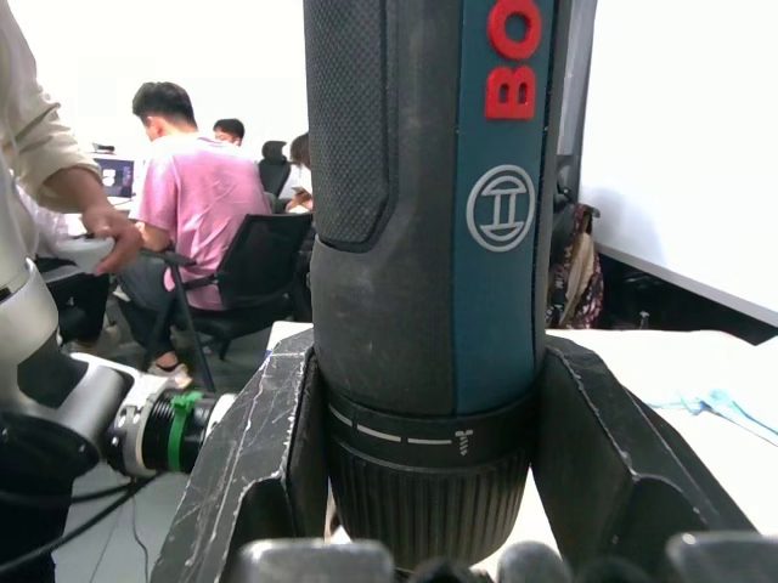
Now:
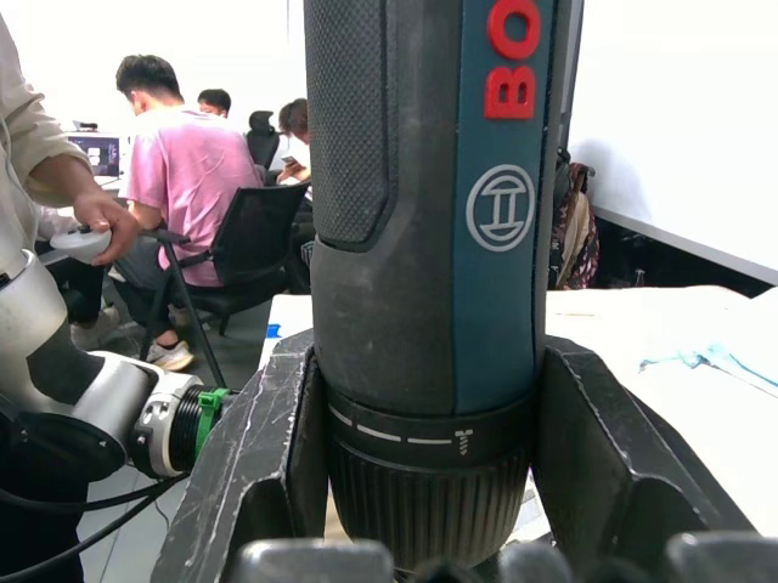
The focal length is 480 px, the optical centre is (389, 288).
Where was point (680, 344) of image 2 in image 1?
[682, 389]
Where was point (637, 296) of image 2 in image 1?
[641, 338]
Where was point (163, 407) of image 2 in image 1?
moved
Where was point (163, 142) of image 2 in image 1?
[176, 167]
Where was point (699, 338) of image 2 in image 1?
[702, 383]
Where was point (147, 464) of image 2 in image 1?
moved
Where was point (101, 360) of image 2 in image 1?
moved
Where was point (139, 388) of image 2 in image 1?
moved
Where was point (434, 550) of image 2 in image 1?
on the gripper
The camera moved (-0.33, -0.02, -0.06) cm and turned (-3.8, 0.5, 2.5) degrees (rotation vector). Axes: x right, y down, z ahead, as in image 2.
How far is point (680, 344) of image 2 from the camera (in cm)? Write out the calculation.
Same point in image 1: (682, 389)
Lens distortion: small
With the camera's turn undone = (682, 389) rotated by (3.8, -0.5, -2.5) degrees = (677, 343)
Disparity in x = 677 − 680 = -3 px, too small to triangulate
Depth ≈ 62.5 cm
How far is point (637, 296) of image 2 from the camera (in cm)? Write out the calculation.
Same point in image 1: (641, 338)
Lens distortion: small
With the camera's turn undone = (641, 338) rotated by (3.8, -0.5, -2.5) degrees = (636, 295)
Disparity in x = 636 − 637 = -1 px, too small to triangulate
Depth ≈ 79.1 cm
